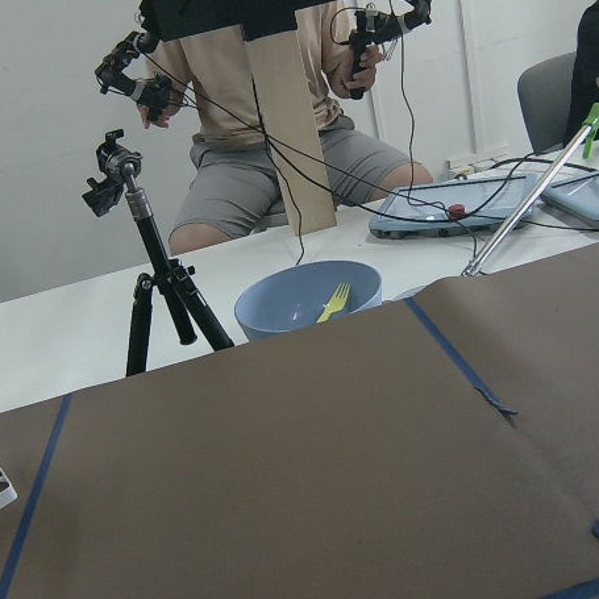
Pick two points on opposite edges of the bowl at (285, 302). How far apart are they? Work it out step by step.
Actual span: about 19.8 cm
Edge pixels: (234, 315), (379, 274)
Apparent span = sqrt((379 - 234)^2 + (315 - 274)^2) = 151 px
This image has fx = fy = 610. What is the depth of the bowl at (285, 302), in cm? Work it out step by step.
Depth = focal length * actual span / apparent span = 610 * 19.8 / 151 = 80.0 cm
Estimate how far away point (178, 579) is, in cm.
41.8
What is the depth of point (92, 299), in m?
1.216
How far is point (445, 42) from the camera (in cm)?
249.4
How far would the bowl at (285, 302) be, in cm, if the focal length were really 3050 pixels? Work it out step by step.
Depth = focal length * actual span / apparent span = 3050 * 19.8 / 151 = 399.9 cm
